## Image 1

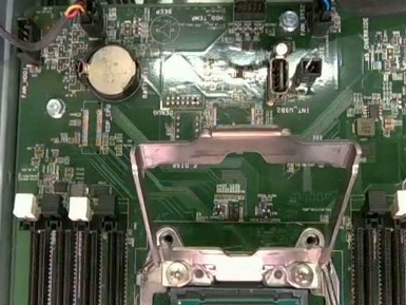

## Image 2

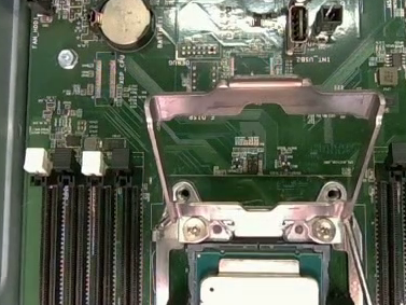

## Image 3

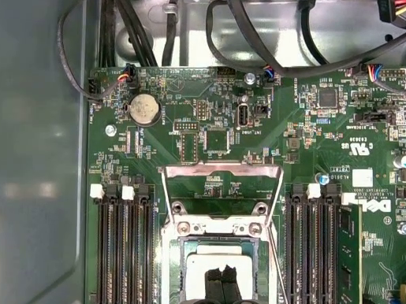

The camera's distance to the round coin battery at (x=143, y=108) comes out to 20.6 cm.
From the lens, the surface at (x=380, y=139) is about 20.8 cm away.
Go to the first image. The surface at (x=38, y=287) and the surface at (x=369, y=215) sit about 12.7 cm from each other.
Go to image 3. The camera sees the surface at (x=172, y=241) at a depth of 20.6 cm.
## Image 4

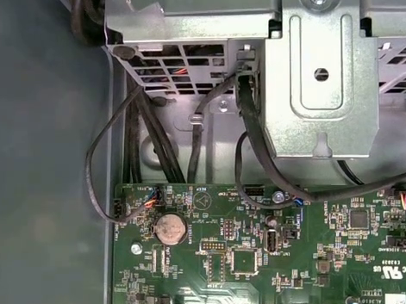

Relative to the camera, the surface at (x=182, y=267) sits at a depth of 22.2 cm.
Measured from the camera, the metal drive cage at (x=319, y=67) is 14.9 cm away.
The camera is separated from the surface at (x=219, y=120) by 24.7 cm.
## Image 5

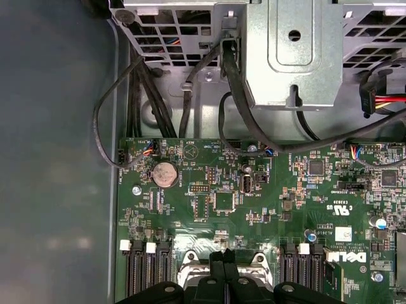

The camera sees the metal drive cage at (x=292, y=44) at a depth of 12.5 cm.
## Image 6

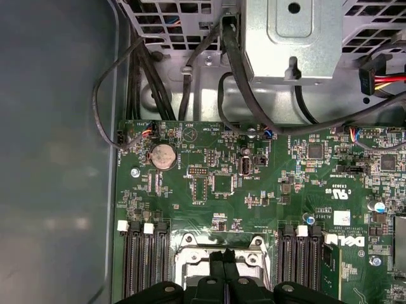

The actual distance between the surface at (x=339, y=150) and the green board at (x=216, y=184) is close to 10.3 cm.
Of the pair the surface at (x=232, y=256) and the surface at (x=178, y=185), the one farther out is the surface at (x=178, y=185).
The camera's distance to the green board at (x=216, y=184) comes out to 20.5 cm.
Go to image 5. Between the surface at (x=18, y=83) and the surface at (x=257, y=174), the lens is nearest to the surface at (x=18, y=83).
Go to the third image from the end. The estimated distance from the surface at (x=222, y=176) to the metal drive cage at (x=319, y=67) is 11.4 cm.
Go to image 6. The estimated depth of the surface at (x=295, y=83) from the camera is 13.2 cm.
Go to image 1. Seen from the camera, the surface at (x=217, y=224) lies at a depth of 16.2 cm.
